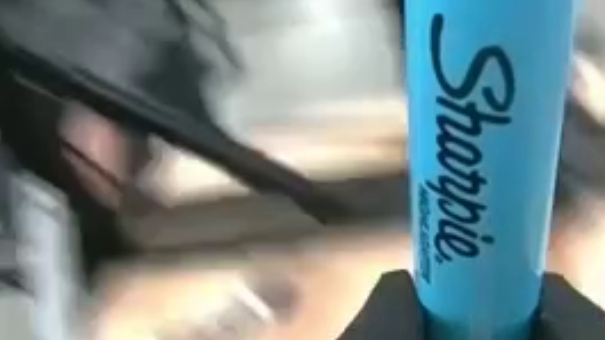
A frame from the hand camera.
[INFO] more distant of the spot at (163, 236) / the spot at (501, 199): The spot at (163, 236)
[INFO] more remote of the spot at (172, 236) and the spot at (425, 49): The spot at (172, 236)
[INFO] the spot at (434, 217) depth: 8.2 cm
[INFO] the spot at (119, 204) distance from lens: 67.2 cm
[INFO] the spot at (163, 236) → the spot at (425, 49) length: 62.1 cm
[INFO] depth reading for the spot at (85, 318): 64.3 cm
